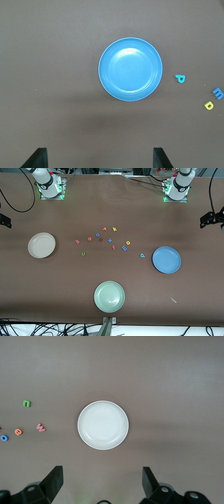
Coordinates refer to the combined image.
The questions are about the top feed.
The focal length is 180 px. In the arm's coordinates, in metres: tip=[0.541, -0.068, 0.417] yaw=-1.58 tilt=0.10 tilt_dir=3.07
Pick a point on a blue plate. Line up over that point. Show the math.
Blue plate: at (130, 69)
Spot straight below the gripper: (109, 79)
Gap right in the picture ≈ 0.065 m
Gap up in the picture ≈ 0.029 m
Picture right, in the arm's axes = (cos(yaw), sin(yaw)) = (cos(-1.58), sin(-1.58)) = (-0.009, -1.000)
Picture up, in the arm's axes = (-sin(yaw), cos(yaw)) = (1.000, -0.009)
Move = gap right × picture right + gap up × picture up = 0.065 × (-0.009, -1.000) + 0.029 × (1.000, -0.009) = (0.028, -0.065) m
Goal = tip + move = (0.541, -0.068) + (0.028, -0.065) = (0.569, -0.133) m
Length of the move = √(0.028² + (-0.065)²) = 0.071 m
Already lined up (within 0.02 m)? 0.071 ≥ 0.02, so no
